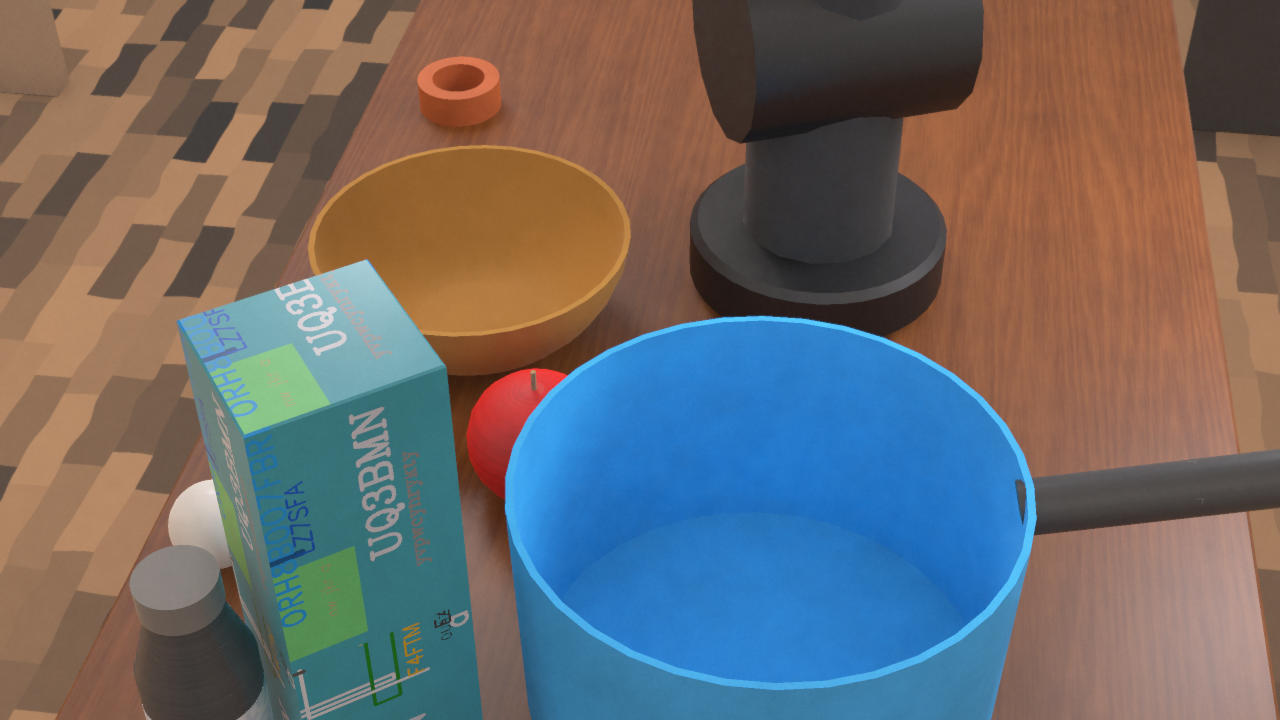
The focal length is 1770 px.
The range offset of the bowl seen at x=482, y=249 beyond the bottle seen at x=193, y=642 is 35.5 cm.
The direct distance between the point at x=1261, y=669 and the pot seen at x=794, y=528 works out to 20.8 cm.
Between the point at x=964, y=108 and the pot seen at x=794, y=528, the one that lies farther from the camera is the point at x=964, y=108.
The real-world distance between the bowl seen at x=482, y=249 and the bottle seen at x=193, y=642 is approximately 39.3 cm.
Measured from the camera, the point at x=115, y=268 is 241.0 cm away.
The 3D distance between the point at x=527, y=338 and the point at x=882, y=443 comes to 18.1 cm.
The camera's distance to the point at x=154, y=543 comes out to 80.6 cm.
